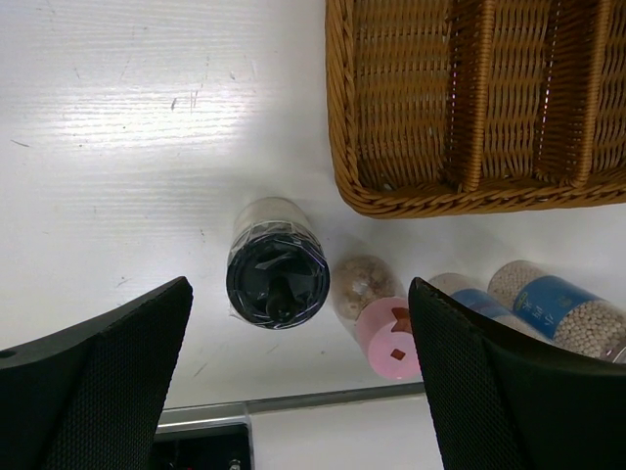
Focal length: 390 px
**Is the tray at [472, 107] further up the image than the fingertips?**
yes

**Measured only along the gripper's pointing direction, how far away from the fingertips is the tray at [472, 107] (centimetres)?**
16.3

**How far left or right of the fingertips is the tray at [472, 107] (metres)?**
right: 0.118

